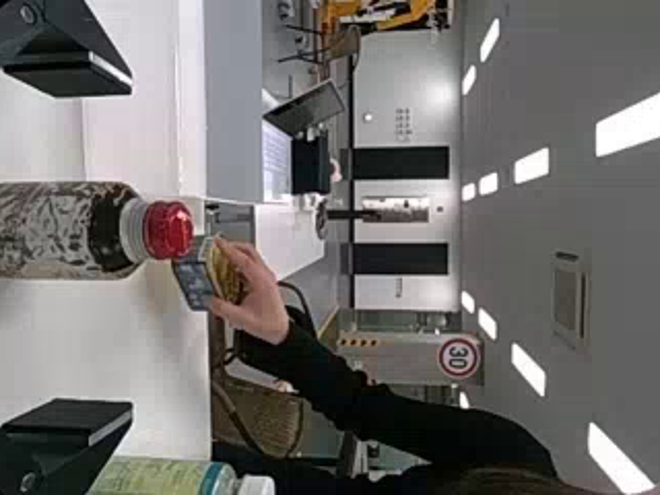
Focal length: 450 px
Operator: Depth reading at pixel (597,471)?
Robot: 331 centimeters.
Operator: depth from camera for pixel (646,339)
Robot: 274 centimeters.
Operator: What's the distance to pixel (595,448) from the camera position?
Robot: 327 centimeters.
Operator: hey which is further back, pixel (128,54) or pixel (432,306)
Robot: Pixel (432,306).
